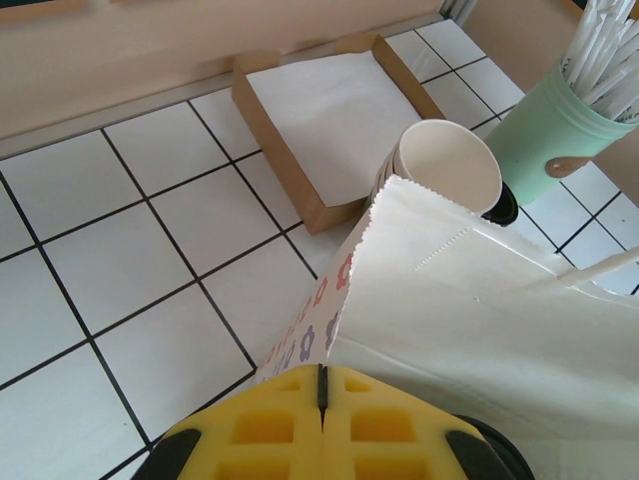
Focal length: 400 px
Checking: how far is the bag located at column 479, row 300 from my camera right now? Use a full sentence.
Relative to the camera, the bag located at column 479, row 300 sits at a depth of 0.172 m.

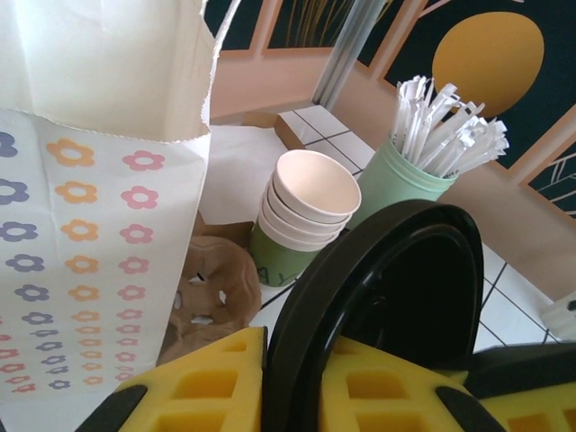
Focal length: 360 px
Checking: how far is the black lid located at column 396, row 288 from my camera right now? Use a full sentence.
Relative to the camera, the black lid located at column 396, row 288 sits at a depth of 0.138 m.

